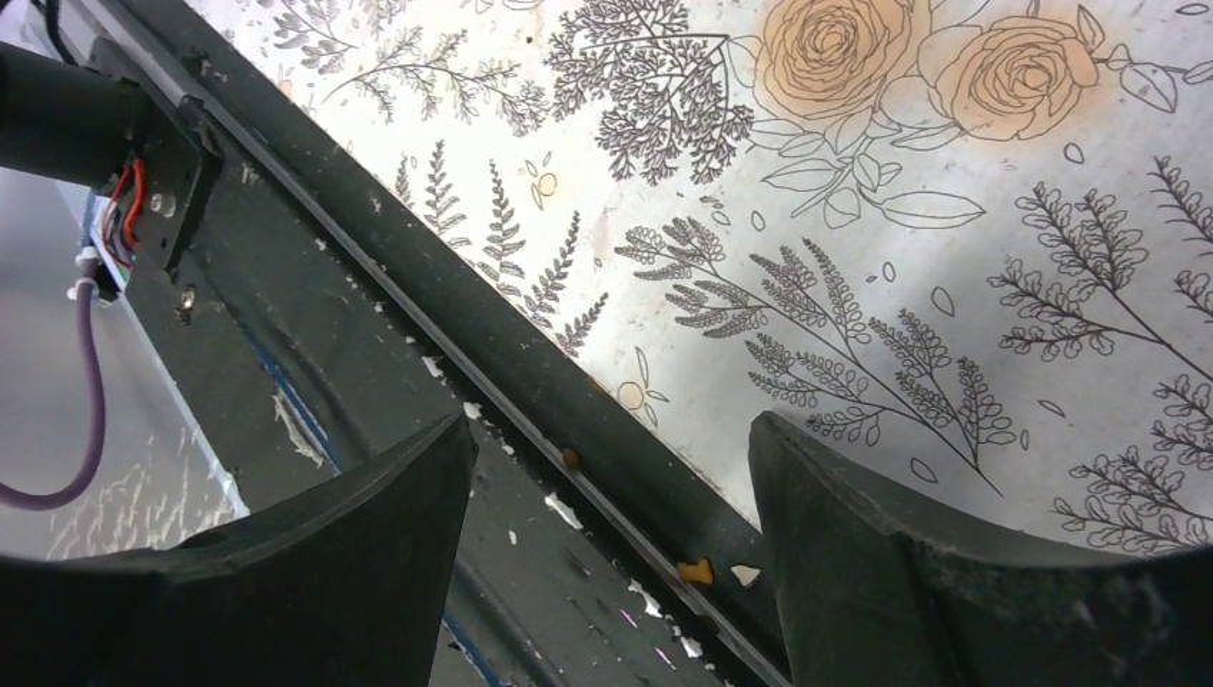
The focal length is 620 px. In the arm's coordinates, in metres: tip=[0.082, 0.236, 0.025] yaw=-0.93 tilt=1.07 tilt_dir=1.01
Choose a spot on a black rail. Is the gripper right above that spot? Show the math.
Black rail: at (472, 358)
Going straight down, the gripper lands at: (658, 423)
Gap right in the picture ~ -0.076 m
Gap up in the picture ~ 0.022 m
Picture right, in the arm's axes = (cos(yaw), sin(yaw)) = (cos(-0.93), sin(-0.93)) = (0.598, -0.802)
Picture up, in the arm's axes = (-sin(yaw), cos(yaw)) = (0.802, 0.598)
Move = gap right * picture right + gap up * picture up = -0.076 * (0.598, -0.802) + 0.022 * (0.802, 0.598) = (-0.028, 0.074) m
New position = tip + move = (0.082, 0.236) + (-0.028, 0.074) = (0.054, 0.310) m
Distance to move = sqrt((-0.028)**2 + 0.074**2) = 0.079 m
Lined up (within 0.02 m)? 0.079 >= 0.02, so no
